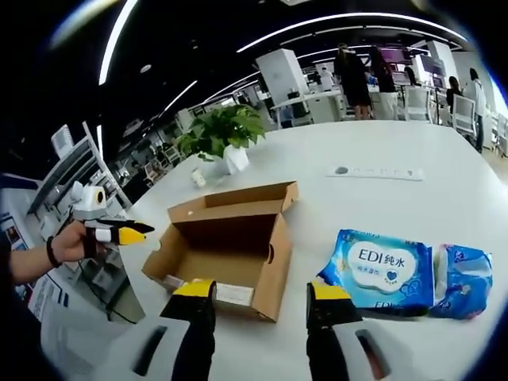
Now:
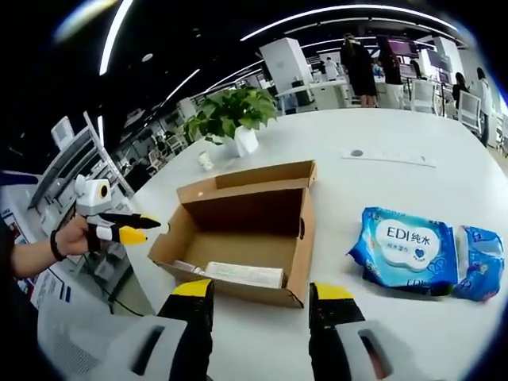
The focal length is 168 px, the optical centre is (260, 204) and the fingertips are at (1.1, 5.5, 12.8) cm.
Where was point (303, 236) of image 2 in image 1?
[272, 260]
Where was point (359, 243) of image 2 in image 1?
[328, 266]
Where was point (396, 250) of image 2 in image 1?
[366, 273]
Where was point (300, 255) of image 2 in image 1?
[267, 278]
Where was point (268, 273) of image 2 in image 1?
[240, 291]
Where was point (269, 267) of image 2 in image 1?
[243, 286]
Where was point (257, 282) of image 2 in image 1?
[230, 298]
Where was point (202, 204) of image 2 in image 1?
[190, 224]
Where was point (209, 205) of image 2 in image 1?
[196, 225]
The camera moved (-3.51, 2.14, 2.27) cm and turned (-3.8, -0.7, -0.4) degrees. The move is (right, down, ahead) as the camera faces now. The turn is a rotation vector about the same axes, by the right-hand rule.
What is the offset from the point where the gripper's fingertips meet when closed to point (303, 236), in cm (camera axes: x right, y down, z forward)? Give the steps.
In image 1: (272, 260)
Lens distortion: small
Corrected for the turn = (272, 260) rotated by (3.8, 0.7, 0.4) degrees = (273, 248)
Shift in x = 273 − 303 = -30 px
Pixels from centre = 273 − 260 = 13 px
Depth = (focal length × move right − pixels from centre × move ahead) ÷ shift = (168 × (-3.51) − 13 × 2.27) ÷ (-30) = (-589.68 − 29.51) ÷ (-30) = -619.19 ÷ (-30) = 20.6 cm
Right of the camera ≈ 5.5 cm
Down from the camera ≈ 4.0 cm
Offset = (right, down, depth) − fingertips = (5.5, 4.0, 20.6) − (1.1, 5.5, 12.8) = (4.4, -1.5, 7.8) cm
Would the fingertips close on that exact spot? no
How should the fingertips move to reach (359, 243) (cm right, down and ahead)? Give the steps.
In image 1: (328, 266)
Lens distortion: too large to triangulate
Depth by eye ≈ 18.7 cm
Right of the camera ≈ 12.7 cm
Down from the camera ≈ 5.0 cm
Offset = (right, down, depth) − fingertips = (12.7, 5.0, 18.7) − (1.1, 5.5, 12.8) = (11.6, -0.5, 5.9) cm
Would the fingertips close on that exact spot? no
